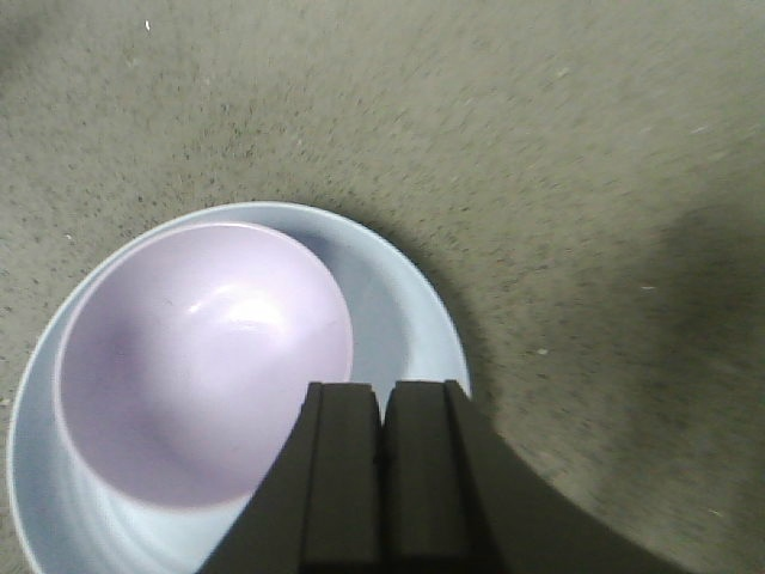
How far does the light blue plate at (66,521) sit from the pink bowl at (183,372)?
My estimate is 8.6 cm.
